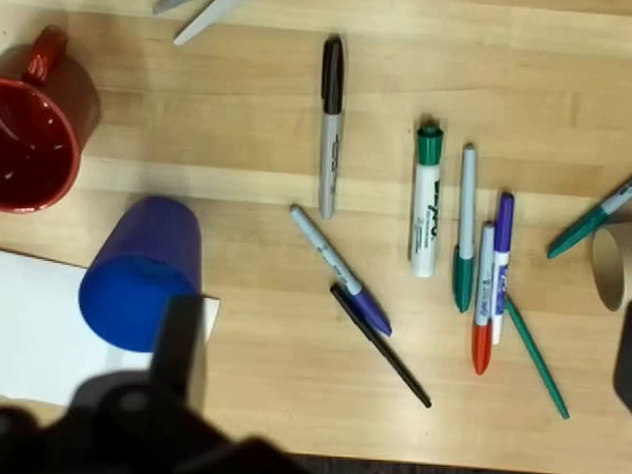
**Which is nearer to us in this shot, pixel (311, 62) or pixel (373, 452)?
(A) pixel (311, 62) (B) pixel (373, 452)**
A

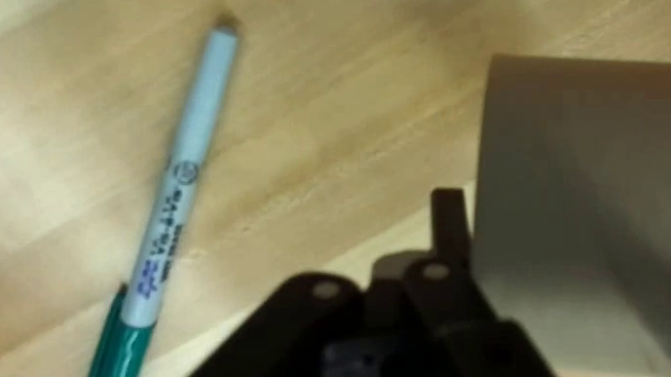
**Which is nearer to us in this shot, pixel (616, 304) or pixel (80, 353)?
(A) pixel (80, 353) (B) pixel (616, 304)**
B

